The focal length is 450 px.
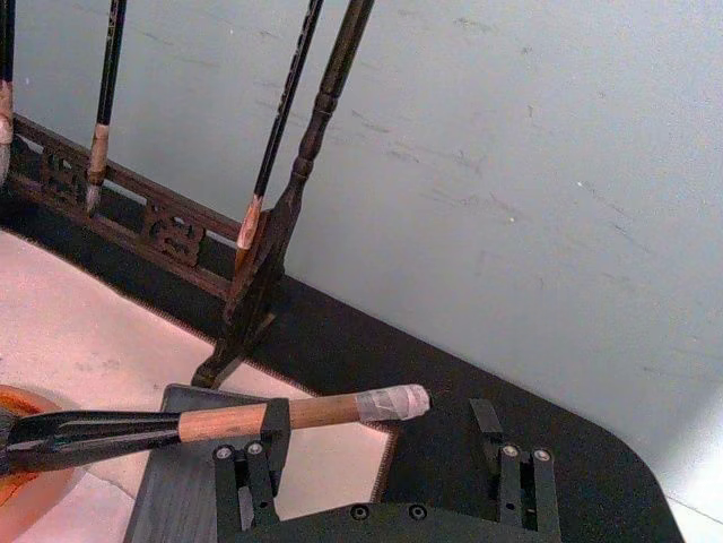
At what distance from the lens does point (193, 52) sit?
44.1 cm

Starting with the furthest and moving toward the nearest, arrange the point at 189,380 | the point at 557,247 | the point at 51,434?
the point at 557,247 → the point at 189,380 → the point at 51,434

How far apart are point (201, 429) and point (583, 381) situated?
1.292 ft

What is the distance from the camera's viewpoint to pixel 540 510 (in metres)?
0.118

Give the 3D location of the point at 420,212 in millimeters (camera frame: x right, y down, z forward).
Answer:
(60, -58, 434)

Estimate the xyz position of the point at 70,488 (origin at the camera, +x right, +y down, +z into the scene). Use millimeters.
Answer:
(-144, 108, 221)

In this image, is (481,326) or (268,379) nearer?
(268,379)

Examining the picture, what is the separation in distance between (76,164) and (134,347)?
139 millimetres

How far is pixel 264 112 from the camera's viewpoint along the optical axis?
44.2 cm

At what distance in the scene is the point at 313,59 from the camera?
41.1 cm

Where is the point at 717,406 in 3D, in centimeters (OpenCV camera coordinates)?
(34.0, 12.8, 41.8)

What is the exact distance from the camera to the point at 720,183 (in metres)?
0.357

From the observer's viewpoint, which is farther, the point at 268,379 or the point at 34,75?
the point at 34,75

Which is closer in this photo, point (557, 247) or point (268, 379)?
point (268, 379)

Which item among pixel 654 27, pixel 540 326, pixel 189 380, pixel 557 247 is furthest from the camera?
pixel 540 326

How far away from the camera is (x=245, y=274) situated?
0.299 meters

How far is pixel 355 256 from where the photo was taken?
0.471 meters

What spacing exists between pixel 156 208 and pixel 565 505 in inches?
14.92

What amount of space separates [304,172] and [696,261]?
34.6 centimetres

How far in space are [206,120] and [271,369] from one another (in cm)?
27.5

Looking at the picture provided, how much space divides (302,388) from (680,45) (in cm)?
38.7

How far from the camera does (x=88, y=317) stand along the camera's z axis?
32.7cm

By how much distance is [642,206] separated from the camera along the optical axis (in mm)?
378
